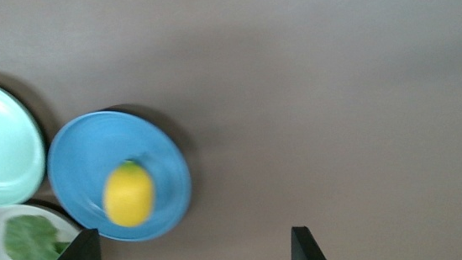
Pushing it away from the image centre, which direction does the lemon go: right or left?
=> left
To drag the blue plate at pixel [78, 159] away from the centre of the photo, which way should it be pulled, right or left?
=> left
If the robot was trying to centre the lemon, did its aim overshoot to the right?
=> yes
